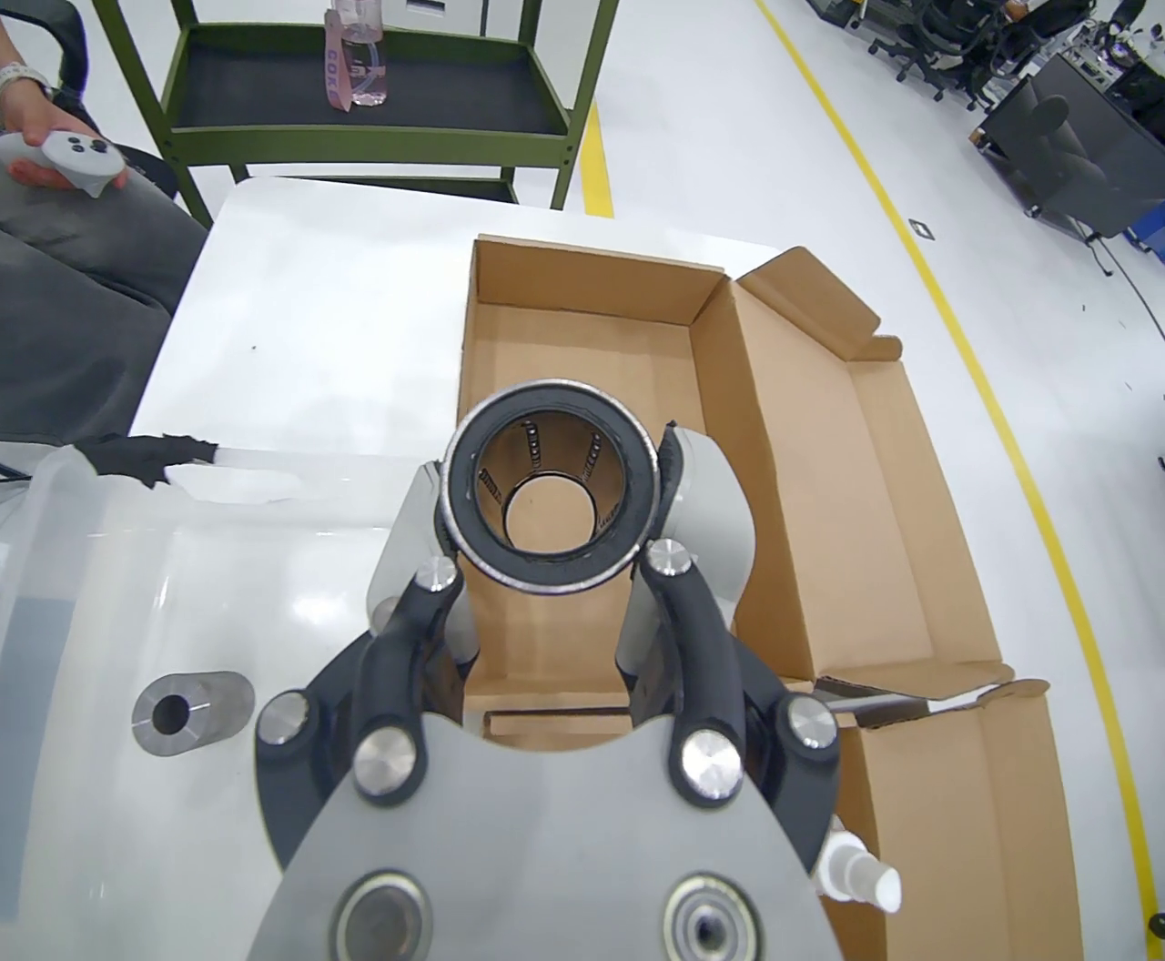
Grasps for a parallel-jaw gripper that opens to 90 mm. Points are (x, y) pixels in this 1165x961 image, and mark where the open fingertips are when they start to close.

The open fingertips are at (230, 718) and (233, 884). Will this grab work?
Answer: No

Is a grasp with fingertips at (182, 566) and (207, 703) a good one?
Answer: No

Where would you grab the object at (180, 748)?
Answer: [[200, 652], [205, 767]]

